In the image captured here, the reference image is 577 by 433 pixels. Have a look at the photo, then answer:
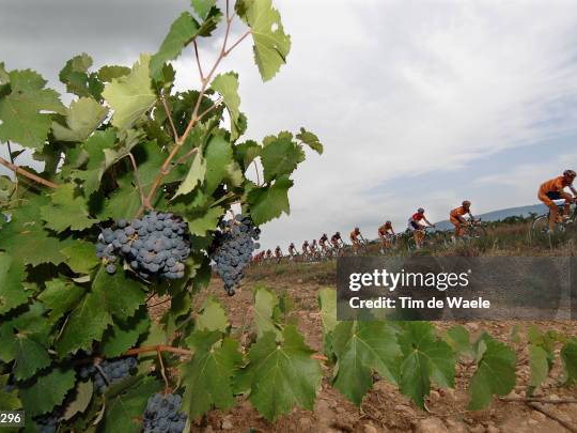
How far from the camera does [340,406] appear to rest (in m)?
3.78

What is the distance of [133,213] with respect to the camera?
5.29ft

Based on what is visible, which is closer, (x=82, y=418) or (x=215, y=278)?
(x=82, y=418)

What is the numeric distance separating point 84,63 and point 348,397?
1836mm

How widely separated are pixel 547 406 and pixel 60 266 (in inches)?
159

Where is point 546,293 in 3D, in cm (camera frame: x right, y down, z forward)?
(473, 141, 870)

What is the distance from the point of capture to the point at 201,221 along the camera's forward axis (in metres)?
1.62

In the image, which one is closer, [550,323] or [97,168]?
[97,168]

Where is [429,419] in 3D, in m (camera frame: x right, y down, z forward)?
(1.09, 1.58, 3.66)

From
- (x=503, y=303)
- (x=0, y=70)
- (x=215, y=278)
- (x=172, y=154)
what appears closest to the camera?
(x=172, y=154)

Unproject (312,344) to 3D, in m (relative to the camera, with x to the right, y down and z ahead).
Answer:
(0.27, 1.46, 5.36)

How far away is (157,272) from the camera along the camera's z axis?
1.57 m

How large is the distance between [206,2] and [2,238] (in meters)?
1.13

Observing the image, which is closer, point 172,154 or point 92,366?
point 172,154

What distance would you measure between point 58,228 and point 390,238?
21420 millimetres

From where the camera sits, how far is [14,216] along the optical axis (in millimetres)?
1749

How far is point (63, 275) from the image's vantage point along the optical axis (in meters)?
1.70

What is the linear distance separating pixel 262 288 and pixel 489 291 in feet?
26.5

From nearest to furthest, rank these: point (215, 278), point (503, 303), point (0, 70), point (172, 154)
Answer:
point (172, 154), point (0, 70), point (503, 303), point (215, 278)

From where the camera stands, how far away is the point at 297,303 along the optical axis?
29.8 feet

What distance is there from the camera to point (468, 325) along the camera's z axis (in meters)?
6.92

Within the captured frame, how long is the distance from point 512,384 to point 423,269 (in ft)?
23.6

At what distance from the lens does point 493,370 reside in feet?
7.88
